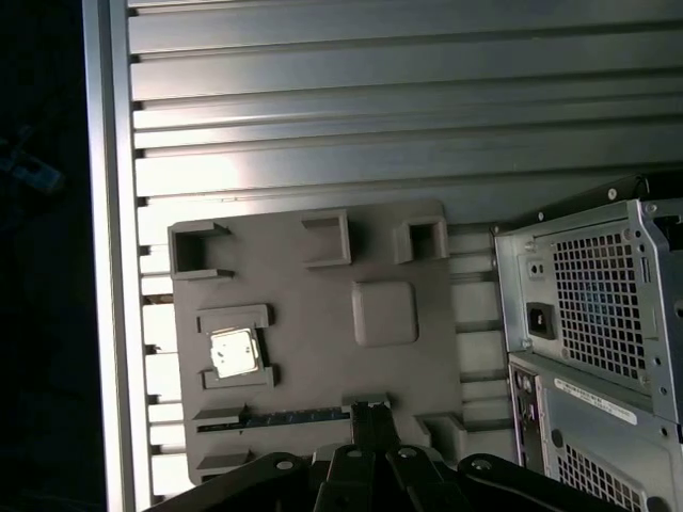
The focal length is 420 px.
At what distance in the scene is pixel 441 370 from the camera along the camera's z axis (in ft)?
1.087

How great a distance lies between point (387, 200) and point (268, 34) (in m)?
0.169

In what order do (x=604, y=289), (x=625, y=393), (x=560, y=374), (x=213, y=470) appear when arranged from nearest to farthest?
(x=625, y=393) < (x=604, y=289) < (x=560, y=374) < (x=213, y=470)

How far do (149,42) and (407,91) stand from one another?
21.7 centimetres

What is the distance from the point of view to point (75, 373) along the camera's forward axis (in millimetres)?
1138

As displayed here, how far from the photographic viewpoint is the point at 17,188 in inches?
45.17

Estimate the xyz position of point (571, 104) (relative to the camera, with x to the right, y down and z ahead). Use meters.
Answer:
(0.191, -0.132, 0.344)

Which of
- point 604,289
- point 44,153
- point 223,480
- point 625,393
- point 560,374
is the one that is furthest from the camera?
point 44,153

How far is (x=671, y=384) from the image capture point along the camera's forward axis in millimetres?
166

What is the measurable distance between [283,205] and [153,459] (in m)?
0.228

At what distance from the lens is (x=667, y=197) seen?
6.80 inches

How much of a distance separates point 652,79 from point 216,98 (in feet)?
1.181

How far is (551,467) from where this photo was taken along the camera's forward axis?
0.274 meters

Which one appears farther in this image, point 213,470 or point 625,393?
point 213,470

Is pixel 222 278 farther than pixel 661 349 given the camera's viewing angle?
Yes

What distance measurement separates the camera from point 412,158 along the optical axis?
0.343 meters

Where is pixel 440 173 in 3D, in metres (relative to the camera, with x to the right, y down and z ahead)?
(0.082, -0.074, 0.342)

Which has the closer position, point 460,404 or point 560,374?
point 560,374

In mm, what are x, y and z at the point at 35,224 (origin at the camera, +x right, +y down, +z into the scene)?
(-832, -109, 1145)

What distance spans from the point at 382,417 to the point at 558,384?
0.163 metres

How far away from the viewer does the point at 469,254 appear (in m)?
0.341

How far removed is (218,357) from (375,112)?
0.230 meters

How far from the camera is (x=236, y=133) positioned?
0.344 m
